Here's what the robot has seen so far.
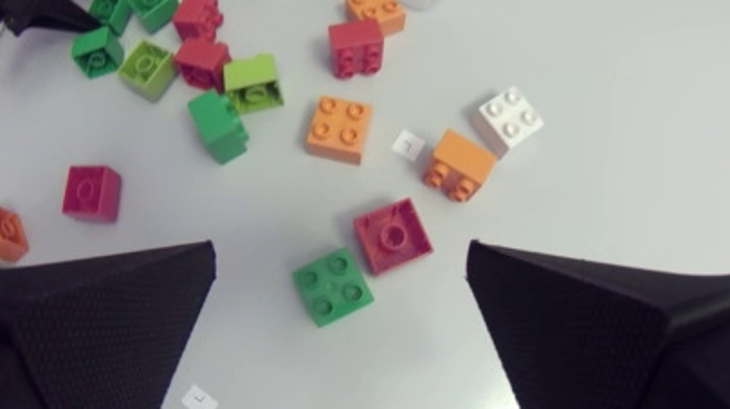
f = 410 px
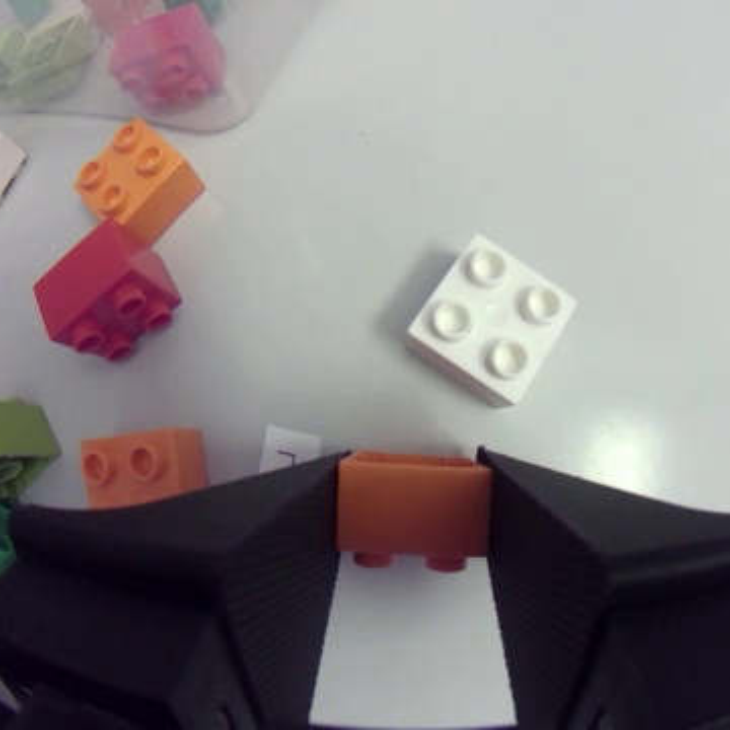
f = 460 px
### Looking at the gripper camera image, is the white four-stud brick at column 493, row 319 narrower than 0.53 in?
No

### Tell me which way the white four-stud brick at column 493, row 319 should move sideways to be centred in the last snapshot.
left

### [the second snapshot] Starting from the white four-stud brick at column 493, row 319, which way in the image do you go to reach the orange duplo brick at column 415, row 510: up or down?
down

